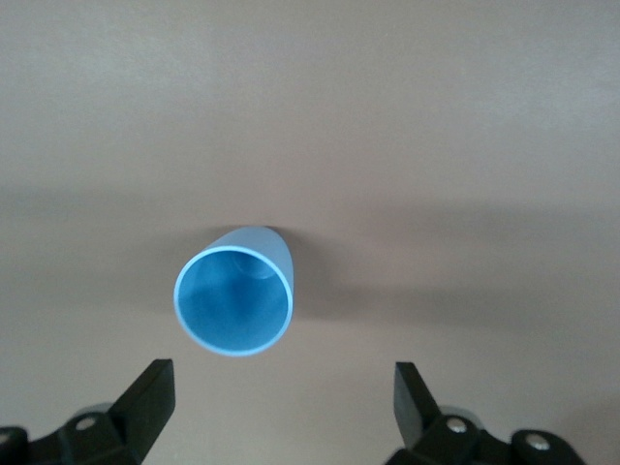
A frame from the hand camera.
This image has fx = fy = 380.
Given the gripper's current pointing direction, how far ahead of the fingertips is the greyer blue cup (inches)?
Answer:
6.3 inches
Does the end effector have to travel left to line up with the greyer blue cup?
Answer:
Yes
